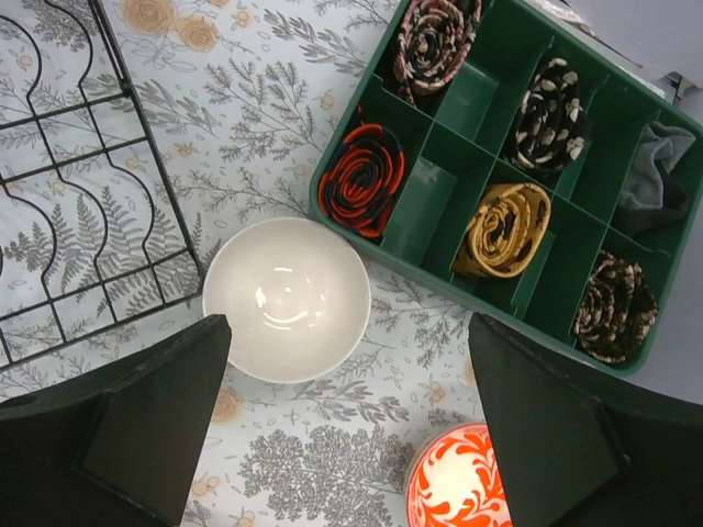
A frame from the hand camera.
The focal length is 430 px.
pixel 488,278 / the plain white round ceramic bowl at 287,299 distance ... 17.8 cm
depth reading for the plain white round ceramic bowl at 287,299 ... 36.5 cm
the green compartment tray at 424,209 → pixel 86,247 length ... 28.2 cm
the green compartment tray at 424,209 distance from lens ... 39.6 cm
pixel 112,198 / pixel 392,172 distance ... 22.1 cm
pixel 581,56 depth ... 35.8 cm
